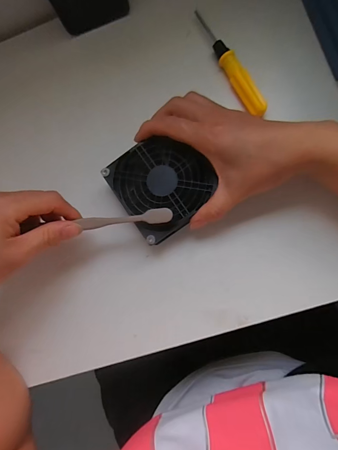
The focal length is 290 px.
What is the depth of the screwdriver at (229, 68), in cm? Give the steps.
Edge pixels: (196, 10), (262, 117)
Real size parallel to the image plane ≈ 13.2 cm
Apparent size = √((262 − 196)² + (117 − 10)²) = 126 px
Depth = focal length × real size ÷ apparent size = 290 × 13.2 ÷ 126 = 30.4 cm
